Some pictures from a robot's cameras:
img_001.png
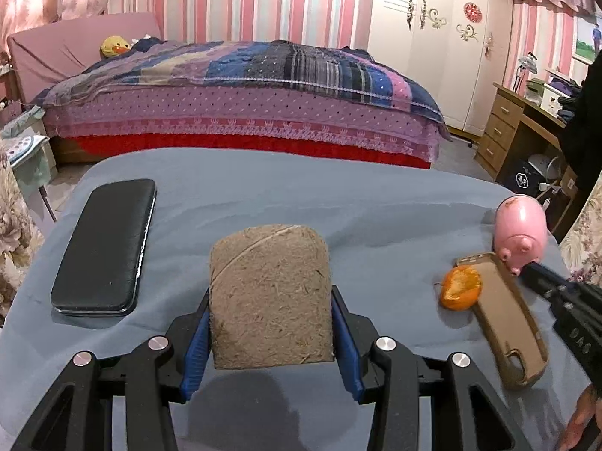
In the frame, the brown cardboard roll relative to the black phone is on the right.
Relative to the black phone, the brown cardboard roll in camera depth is closer.
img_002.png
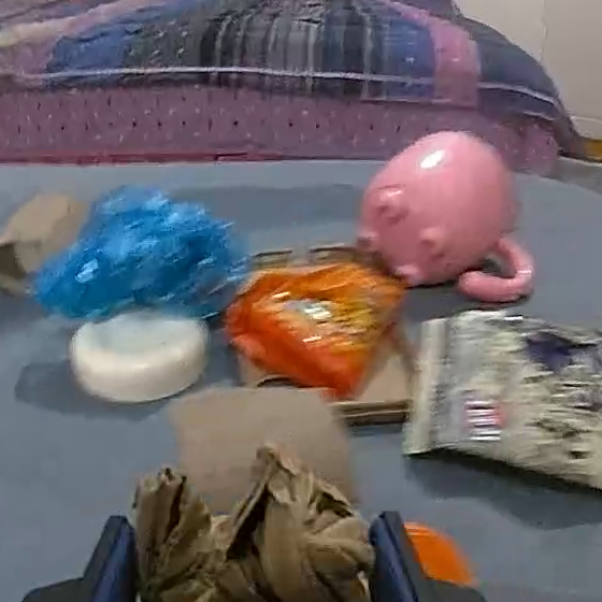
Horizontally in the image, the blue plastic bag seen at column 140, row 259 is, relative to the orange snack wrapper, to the left.
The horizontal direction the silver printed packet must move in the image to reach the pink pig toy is left.
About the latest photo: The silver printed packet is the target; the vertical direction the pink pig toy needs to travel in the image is down.
